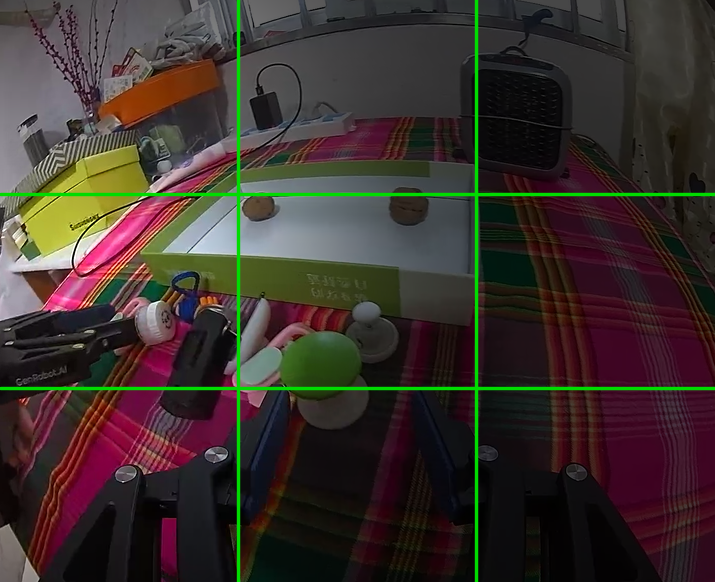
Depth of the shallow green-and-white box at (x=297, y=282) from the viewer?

7.0 inches

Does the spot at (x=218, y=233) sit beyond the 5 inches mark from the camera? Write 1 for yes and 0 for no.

1

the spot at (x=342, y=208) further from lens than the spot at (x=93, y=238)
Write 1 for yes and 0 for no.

0

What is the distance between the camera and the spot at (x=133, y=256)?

11.4 inches

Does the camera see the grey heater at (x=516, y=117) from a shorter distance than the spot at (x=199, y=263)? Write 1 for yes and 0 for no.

0

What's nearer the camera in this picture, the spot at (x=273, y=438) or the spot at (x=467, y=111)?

the spot at (x=273, y=438)

